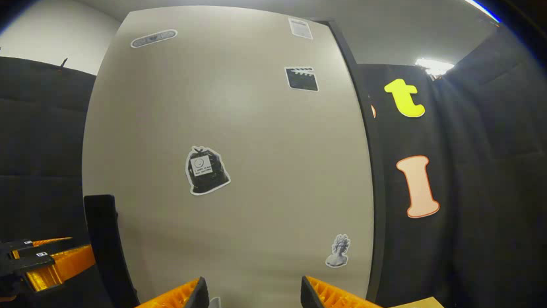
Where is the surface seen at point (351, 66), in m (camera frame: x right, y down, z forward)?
(0.145, -0.188, 0.338)

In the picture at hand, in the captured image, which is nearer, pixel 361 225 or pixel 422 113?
pixel 361 225

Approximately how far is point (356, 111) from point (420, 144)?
77.6 centimetres

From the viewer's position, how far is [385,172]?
2.693 feet

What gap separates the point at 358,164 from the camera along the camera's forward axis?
0.295 m

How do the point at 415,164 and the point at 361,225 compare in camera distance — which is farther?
the point at 415,164

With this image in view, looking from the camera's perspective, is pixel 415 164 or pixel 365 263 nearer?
pixel 365 263

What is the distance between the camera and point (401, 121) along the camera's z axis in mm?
915

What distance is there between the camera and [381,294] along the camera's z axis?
0.600 metres

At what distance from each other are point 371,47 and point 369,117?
1311mm

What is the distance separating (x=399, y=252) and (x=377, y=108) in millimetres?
785

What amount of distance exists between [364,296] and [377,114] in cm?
95.8

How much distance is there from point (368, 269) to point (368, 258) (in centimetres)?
2.3

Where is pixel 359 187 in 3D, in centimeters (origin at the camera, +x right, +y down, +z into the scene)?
(12.9, 5.1, 28.7)

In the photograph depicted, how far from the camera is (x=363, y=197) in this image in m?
0.285

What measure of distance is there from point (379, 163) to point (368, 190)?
50mm

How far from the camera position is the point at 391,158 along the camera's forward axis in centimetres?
84.6

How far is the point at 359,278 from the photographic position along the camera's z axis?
0.837 feet

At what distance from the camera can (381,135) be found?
911mm

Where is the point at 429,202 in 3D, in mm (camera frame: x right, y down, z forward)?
(702, 201, 711)

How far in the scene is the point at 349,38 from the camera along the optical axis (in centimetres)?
129.4
